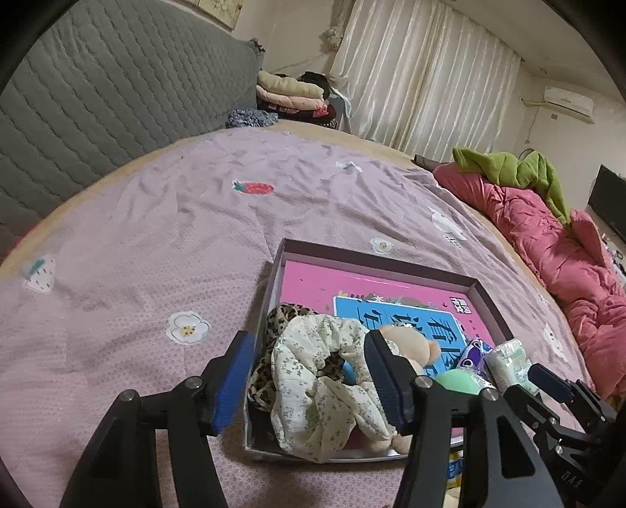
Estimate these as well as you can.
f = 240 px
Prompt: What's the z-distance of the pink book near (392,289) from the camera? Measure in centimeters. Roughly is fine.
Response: 29 cm

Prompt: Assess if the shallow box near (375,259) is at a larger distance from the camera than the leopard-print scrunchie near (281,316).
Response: yes

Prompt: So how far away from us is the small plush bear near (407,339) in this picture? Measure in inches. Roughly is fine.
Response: 7 in

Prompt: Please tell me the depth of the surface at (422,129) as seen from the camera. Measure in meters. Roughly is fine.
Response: 2.17 m

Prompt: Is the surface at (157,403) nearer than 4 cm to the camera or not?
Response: no

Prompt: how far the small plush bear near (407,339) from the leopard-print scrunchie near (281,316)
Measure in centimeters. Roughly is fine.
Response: 10 cm

